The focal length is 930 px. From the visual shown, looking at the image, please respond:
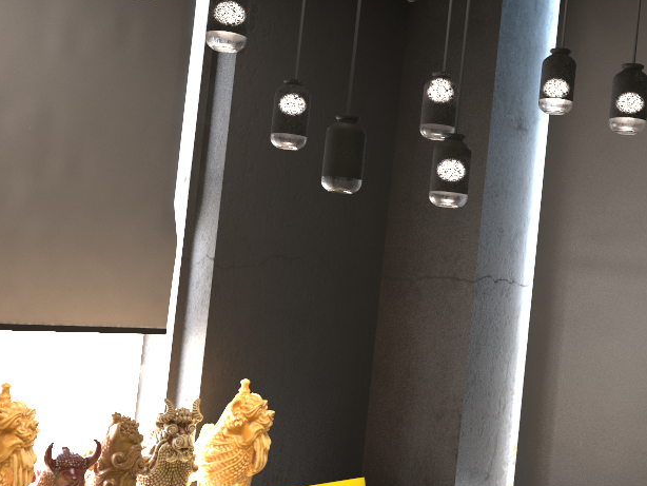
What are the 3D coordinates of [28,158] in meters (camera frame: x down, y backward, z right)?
(-0.37, -4.11, -1.28)

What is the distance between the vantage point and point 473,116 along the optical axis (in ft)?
15.6

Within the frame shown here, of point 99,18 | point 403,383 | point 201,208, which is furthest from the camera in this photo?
point 403,383

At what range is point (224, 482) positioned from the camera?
4.07 m

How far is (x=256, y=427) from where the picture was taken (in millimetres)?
4072

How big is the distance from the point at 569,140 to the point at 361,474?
2.14 metres

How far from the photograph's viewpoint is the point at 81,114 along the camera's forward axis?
167 inches

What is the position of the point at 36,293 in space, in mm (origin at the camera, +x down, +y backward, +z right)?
(221, -4160, -1258)

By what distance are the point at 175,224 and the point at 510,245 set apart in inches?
67.6

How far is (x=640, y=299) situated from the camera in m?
4.42

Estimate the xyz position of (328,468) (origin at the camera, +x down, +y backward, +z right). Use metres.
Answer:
(1.21, -5.02, 0.03)

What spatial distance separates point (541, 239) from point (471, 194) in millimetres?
487

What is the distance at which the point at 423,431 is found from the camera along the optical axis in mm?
4848

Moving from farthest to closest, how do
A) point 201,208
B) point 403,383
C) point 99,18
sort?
point 403,383
point 201,208
point 99,18

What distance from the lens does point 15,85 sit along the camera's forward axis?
4.05 metres

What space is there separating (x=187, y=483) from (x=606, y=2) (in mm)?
3113

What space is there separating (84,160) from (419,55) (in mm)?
1932

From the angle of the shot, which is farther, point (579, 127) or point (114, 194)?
point (579, 127)

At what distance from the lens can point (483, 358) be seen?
15.5 ft

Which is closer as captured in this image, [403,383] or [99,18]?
[99,18]

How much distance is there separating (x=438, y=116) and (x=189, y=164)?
5.88 feet

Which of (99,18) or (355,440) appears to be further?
(355,440)

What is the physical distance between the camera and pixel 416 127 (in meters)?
5.08
